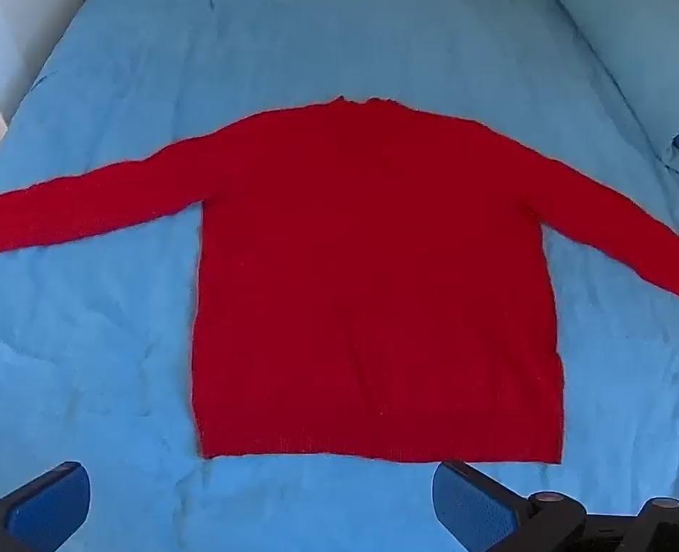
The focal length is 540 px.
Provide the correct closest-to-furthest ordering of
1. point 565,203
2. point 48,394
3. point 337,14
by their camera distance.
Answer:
1. point 48,394
2. point 565,203
3. point 337,14

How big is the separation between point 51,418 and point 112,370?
94 millimetres

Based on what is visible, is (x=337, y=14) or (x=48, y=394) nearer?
(x=48, y=394)

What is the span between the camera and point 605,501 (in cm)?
52.6

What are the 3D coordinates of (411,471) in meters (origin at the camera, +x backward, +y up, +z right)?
(-0.534, -0.203, 0.080)

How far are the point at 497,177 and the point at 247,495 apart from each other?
22.08 inches

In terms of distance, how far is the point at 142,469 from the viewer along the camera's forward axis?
516mm

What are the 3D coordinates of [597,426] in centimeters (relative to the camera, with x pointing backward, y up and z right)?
(-57.4, -16.8, 31.7)

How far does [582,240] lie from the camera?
0.72m

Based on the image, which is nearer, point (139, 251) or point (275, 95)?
point (139, 251)

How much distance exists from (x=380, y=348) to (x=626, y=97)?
732 millimetres

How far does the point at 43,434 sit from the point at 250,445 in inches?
9.62

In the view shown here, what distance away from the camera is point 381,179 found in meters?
0.75

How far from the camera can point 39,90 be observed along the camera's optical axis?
2.751 feet

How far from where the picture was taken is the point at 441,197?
740 millimetres

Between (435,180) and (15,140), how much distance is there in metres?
0.68

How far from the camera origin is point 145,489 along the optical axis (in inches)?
19.88

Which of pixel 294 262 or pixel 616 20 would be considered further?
pixel 616 20

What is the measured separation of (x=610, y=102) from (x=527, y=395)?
0.64 m

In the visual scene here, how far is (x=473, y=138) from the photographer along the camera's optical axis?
81.0 cm

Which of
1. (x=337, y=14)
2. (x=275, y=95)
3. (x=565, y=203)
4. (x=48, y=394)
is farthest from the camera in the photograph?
(x=337, y=14)

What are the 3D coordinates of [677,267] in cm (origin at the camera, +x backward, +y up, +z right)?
(-70.4, 3.1, 52.2)

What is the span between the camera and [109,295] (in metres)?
0.63
